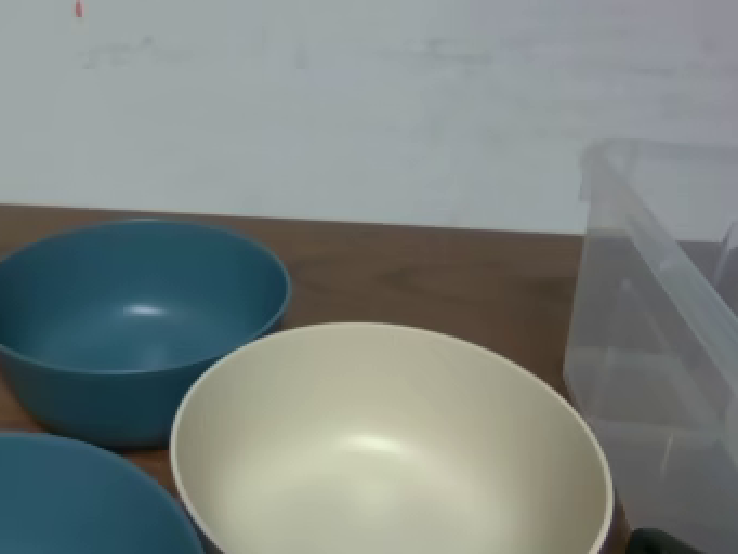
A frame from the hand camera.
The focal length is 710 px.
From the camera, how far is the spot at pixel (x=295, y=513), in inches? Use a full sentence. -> The distance from the camera to the spot at pixel (x=295, y=513) is 12.4 in.
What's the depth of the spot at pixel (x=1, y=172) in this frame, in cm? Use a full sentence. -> The camera sees the spot at pixel (x=1, y=172) at a depth of 57.6 cm.
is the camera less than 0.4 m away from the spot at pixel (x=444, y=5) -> no
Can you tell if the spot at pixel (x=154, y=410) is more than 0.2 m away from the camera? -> yes
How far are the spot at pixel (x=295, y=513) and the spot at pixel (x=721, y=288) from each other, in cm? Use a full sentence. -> The distance separating the spot at pixel (x=295, y=513) and the spot at pixel (x=721, y=288) is roughly 27.9 cm.
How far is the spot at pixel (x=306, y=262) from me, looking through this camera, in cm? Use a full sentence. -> The spot at pixel (x=306, y=262) is at a depth of 54.7 cm.
